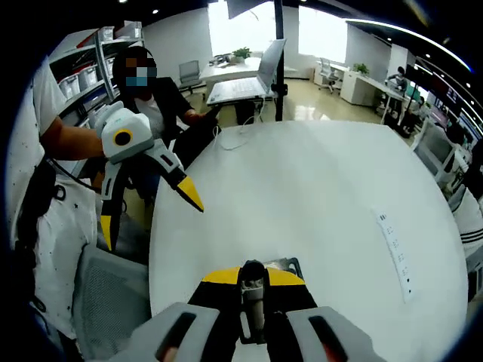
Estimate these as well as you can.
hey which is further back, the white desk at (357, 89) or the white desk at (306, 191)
white desk at (357, 89)
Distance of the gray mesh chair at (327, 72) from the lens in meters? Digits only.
2.754
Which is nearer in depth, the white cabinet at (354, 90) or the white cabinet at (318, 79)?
white cabinet at (354, 90)
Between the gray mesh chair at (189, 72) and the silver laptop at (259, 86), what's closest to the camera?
silver laptop
